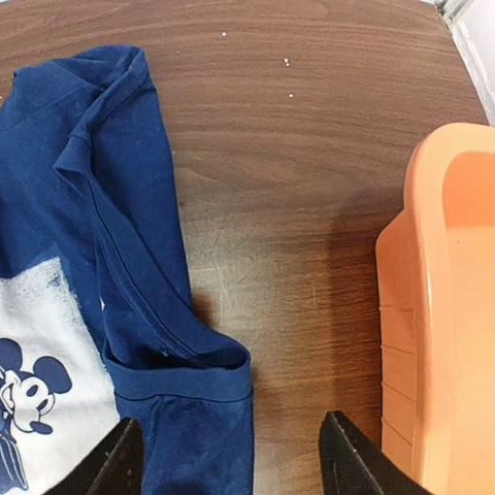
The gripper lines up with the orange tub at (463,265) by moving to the right.
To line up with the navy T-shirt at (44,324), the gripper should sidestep left.
